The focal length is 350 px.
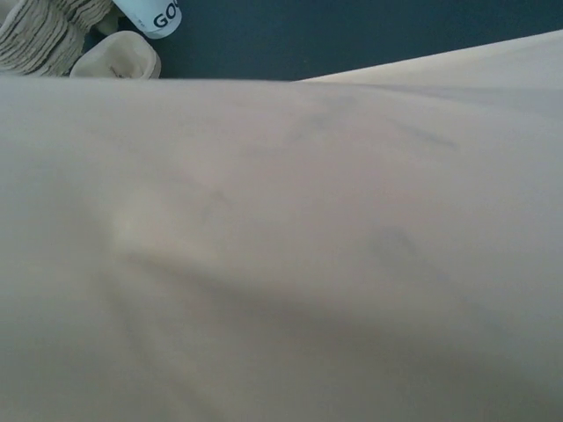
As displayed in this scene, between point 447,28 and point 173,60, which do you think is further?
point 173,60

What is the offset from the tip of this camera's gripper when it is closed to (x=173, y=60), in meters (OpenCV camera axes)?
(-0.142, -0.237, 0.362)

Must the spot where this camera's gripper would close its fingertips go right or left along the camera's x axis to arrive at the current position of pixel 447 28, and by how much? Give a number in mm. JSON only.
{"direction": "right", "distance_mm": 183}

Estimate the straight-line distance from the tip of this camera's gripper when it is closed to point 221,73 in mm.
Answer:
400

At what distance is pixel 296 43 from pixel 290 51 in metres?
0.013

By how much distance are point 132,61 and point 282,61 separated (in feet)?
0.623

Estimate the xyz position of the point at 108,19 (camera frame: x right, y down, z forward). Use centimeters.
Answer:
(-23.7, -27.0, 47.7)

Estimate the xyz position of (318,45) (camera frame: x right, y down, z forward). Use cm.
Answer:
(4.8, -19.9, 40.8)

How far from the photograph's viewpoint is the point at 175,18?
46.9 cm

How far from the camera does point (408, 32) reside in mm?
383

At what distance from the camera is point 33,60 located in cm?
40.7

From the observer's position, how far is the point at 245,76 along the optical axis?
0.418 metres

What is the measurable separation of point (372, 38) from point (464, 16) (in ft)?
0.323

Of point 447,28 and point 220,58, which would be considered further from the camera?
point 220,58

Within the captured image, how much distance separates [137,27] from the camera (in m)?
0.471

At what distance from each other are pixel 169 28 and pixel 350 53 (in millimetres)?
255

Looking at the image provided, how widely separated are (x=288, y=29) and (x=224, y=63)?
3.57 inches

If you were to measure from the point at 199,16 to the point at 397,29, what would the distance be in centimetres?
26.8

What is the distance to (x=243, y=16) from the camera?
45.5cm

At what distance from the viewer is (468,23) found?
1.211ft

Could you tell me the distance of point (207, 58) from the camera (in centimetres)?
44.4

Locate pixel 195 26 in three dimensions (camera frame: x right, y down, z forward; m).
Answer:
(-0.113, -0.255, 0.469)

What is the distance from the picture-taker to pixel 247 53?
1.412 feet
